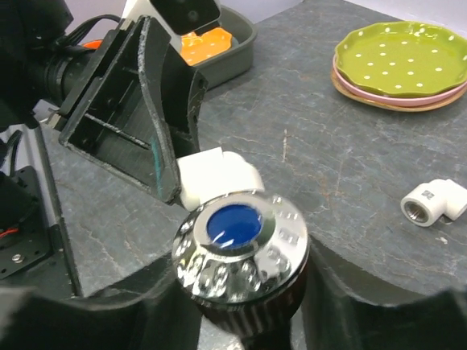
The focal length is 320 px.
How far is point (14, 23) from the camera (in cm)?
21.5
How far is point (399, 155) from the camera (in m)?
0.403
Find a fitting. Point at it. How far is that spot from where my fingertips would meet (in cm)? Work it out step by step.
Where the fingertips would meet: at (252, 233), depth ~ 14.9 cm
Fitting: at (437, 198), depth ~ 31.5 cm
Forward = object depth - fingertip depth = 31.5 - 14.9 = 16.6 cm
Right of the fingertips ~ 18.5 cm
Down from the fingertips ~ -1.1 cm
Total distance = sqrt(forward**2 + right**2 + down**2) = sqrt(16.6**2 + 18.5**2 + (-1.1)**2) = 24.9 cm
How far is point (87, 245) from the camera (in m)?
0.391
